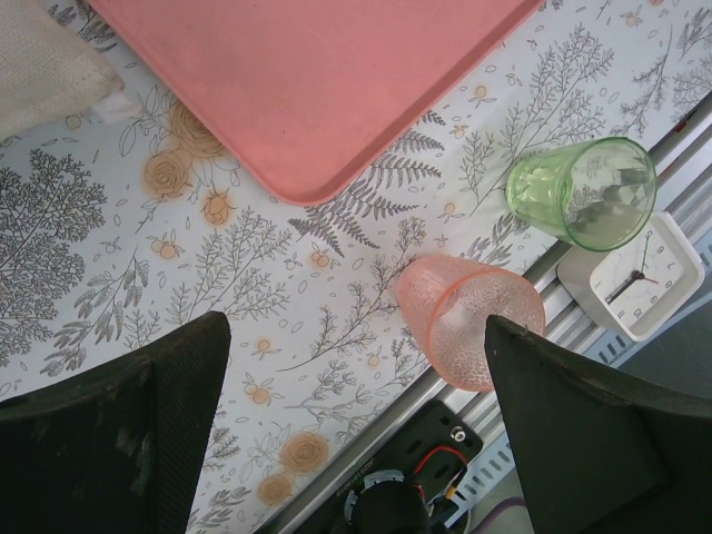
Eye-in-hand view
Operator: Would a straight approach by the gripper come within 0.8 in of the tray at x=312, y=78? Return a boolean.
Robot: False
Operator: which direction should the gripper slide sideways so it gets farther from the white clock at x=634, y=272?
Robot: left
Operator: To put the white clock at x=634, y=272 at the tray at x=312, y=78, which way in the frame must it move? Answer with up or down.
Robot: up
